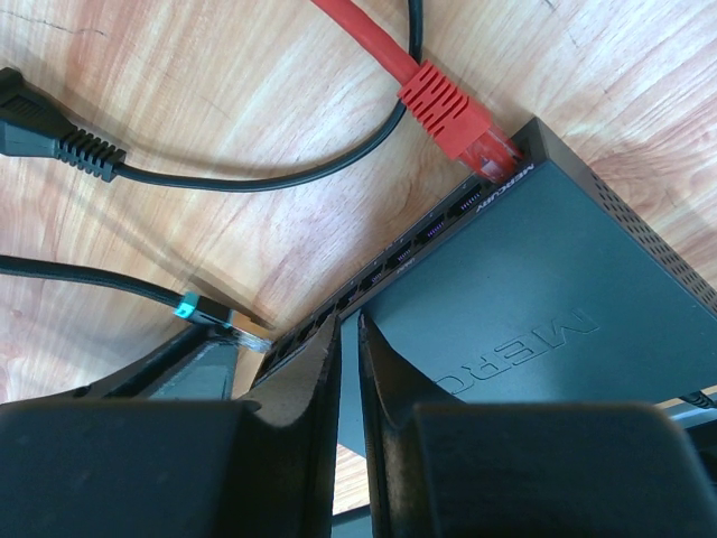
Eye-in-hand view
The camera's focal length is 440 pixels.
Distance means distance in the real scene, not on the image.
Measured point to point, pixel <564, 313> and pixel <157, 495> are 124 millimetres apart.
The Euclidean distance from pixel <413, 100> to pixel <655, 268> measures 76 millimetres.
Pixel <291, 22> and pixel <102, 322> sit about 187 millimetres from each other.
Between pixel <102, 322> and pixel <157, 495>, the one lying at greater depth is pixel <102, 322>.
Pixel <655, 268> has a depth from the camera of 111 millimetres.
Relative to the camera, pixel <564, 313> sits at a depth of 127 millimetres.
